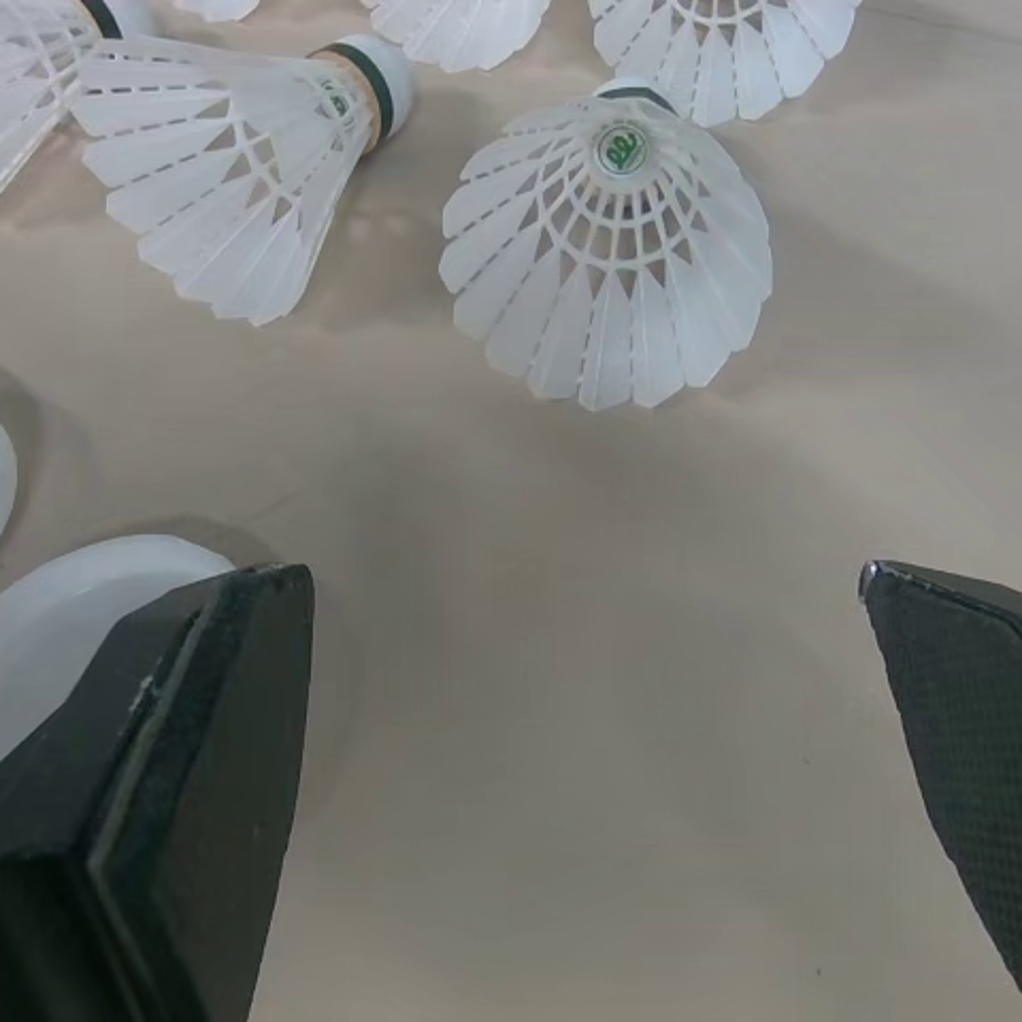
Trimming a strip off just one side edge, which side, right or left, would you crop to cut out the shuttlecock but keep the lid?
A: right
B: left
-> A
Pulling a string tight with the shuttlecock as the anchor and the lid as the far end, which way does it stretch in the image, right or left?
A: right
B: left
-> B
